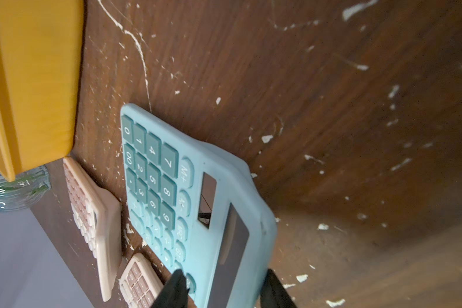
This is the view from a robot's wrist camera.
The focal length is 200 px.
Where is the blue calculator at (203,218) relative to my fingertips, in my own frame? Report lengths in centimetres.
left 1.0; up 1.8; forward 2.3
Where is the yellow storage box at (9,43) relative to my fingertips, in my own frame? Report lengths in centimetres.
left 13.4; up 9.9; forward 8.1
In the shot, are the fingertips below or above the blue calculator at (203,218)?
below
